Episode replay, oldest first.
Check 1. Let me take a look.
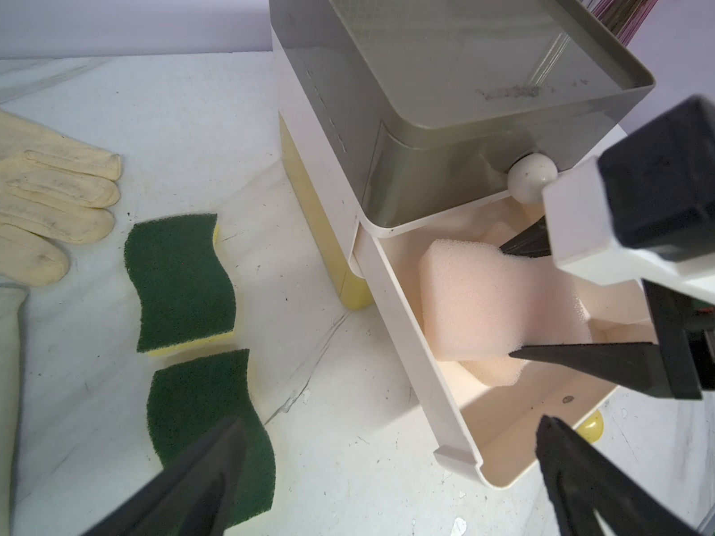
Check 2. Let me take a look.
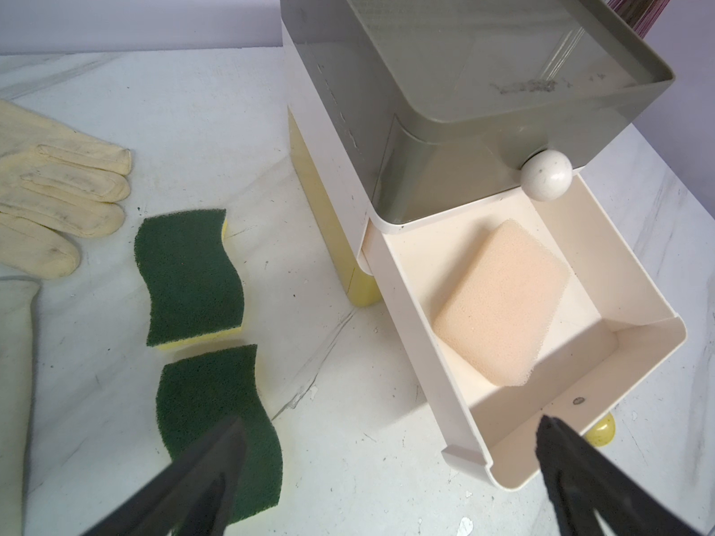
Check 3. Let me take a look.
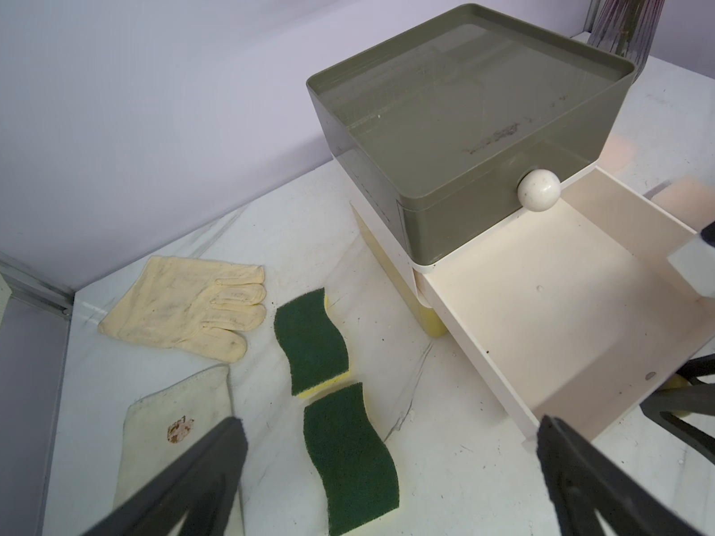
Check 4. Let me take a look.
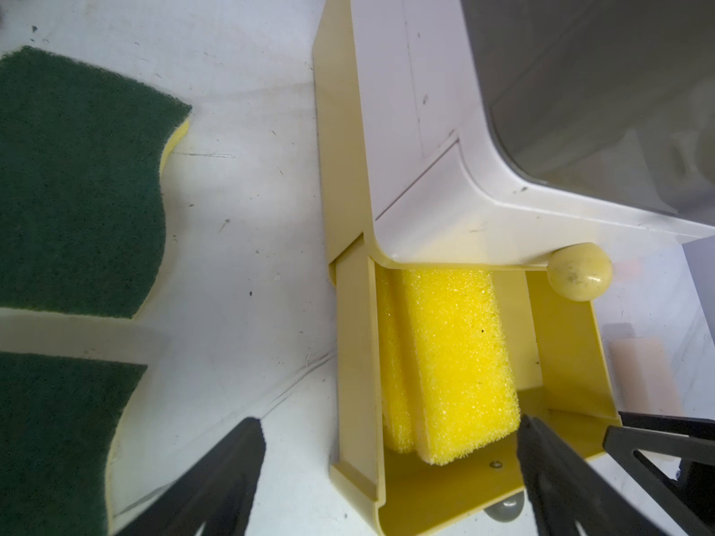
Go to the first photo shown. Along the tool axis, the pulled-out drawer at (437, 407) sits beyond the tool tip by 0.065 m.
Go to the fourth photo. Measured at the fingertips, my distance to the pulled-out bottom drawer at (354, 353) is 0.075 m.
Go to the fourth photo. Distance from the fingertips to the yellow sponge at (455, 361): 0.091 m.
